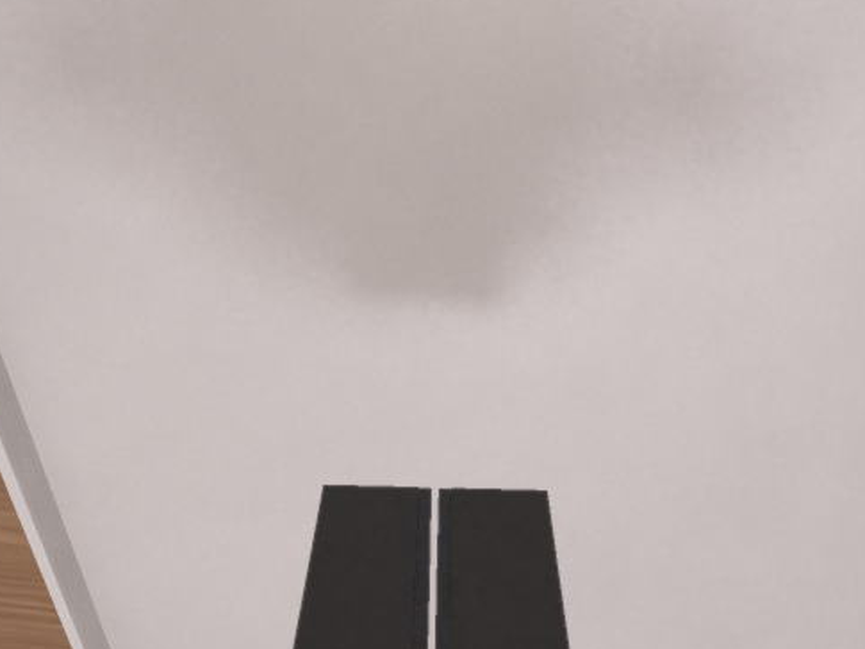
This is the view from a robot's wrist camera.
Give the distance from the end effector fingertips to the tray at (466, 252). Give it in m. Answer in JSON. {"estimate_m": 0.053}
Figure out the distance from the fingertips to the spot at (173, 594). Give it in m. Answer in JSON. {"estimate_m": 0.113}
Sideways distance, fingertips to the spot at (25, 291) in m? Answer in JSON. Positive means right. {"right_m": -0.078}
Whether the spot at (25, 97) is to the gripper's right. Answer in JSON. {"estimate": false}
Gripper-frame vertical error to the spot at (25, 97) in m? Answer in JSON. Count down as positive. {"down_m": -0.044}
